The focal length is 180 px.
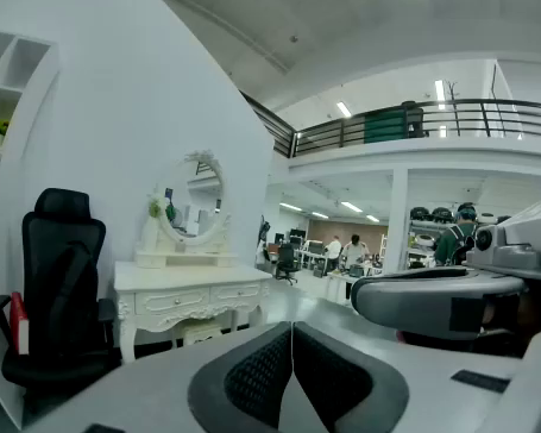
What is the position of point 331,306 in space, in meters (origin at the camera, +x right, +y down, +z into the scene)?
(1.156, 1.727, 3.069)

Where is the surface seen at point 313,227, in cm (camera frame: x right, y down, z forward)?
(136.1, 35.1, 559.2)

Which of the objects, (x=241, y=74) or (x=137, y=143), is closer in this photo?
(x=137, y=143)

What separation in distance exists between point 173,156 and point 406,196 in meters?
2.863

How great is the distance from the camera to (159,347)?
1.153 m

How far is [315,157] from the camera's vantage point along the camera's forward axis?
3.594m

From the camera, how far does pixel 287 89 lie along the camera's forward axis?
3993 millimetres

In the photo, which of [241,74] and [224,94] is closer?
[224,94]

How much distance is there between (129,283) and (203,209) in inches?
31.40

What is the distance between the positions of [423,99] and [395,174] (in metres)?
2.429

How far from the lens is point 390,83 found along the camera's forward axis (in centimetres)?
295.5

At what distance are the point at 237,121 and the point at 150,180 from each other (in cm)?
86.9

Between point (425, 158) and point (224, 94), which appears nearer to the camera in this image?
point (224, 94)

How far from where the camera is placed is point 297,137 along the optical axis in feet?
13.631

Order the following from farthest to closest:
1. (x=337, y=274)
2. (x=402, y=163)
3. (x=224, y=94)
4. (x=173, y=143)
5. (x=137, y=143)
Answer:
(x=337, y=274) > (x=402, y=163) > (x=224, y=94) > (x=173, y=143) > (x=137, y=143)

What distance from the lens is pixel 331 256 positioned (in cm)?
534.3

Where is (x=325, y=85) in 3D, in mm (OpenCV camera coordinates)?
(1140, -2947, 3455)

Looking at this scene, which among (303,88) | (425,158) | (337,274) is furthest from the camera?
(303,88)

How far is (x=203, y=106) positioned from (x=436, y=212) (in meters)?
3.016

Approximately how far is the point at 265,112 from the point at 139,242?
364.0cm

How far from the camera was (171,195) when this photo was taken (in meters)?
1.190

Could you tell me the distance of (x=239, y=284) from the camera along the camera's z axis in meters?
1.074

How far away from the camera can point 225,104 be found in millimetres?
1412
